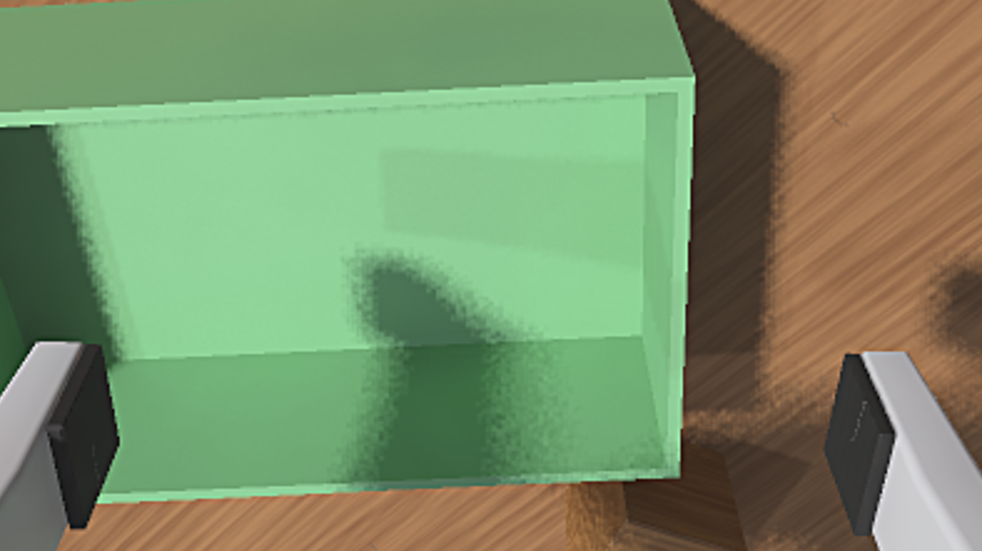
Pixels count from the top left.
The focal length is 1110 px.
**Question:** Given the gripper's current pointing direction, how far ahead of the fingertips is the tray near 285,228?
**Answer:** Looks like 6 centimetres.

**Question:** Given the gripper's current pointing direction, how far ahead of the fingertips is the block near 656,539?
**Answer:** Looks like 4 centimetres.

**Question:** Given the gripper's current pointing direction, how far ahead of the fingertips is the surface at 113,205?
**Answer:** Looks like 6 centimetres.

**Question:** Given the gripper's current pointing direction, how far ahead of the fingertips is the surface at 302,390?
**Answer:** Looks like 5 centimetres.

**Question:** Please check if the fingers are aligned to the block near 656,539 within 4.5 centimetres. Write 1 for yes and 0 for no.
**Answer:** 0

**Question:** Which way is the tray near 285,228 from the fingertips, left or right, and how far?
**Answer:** That's 4 centimetres to the left.

